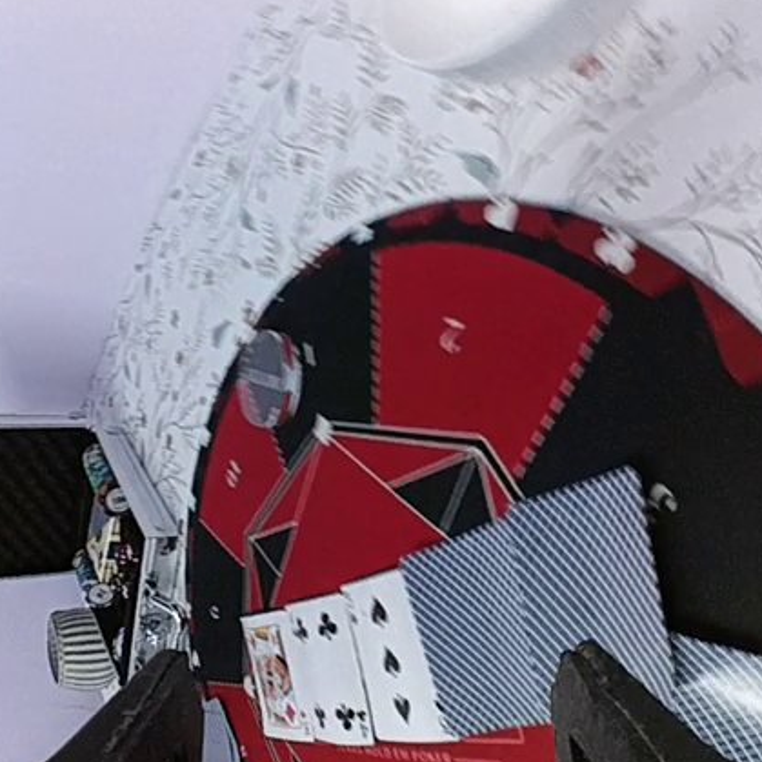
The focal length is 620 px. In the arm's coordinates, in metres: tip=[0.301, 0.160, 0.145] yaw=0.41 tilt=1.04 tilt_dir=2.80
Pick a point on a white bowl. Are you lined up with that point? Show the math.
White bowl: at (471, 0)
Spot straight below the gripper: (694, 563)
Error right in the image: about -0.042 m
Error up in the image: about 0.219 m
Image right, in the arm's axes = (cos(yaw), sin(yaw)) = (cos(0.41), sin(0.41)) = (0.917, 0.399)
Image up, in the arm's axes = (-sin(yaw), cos(yaw)) = (-0.399, 0.917)
Move = error right * image right + error up * image up = -0.042 * (0.917, 0.399) + 0.219 * (-0.399, 0.917) = (-0.126, 0.184) m
Goal = tip + move = (0.301, 0.160) + (-0.126, 0.184) = (0.175, 0.344) m
Length of the move = sqrt((-0.126)^2 + 0.184^2) = 0.223 m
Lined up (within 0.02 m)? 0.223 >= 0.02, so no
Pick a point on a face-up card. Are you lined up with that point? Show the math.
Face-up card: at (399, 684)
Spot straight below the gripper: (694, 563)
Error right in the image: about -0.143 m
Error up in the image: about -0.068 m
Image right, in the arm's axes = (cos(yaw), sin(yaw)) = (cos(0.41), sin(0.41)) = (0.917, 0.399)
Image up, in the arm's axes = (-sin(yaw), cos(yaw)) = (-0.399, 0.917)
Move = error right * image right + error up * image up = -0.143 * (0.917, 0.399) + (-0.068) * (-0.399, 0.917) = (-0.104, -0.119) m
Goal = tip + move = (0.301, 0.160) + (-0.104, -0.119) = (0.197, 0.041) m
Length of the move = sqrt((-0.104)^2 + (-0.119)^2) = 0.158 m
Lined up (within 0.02 m)? 0.158 >= 0.02, so no
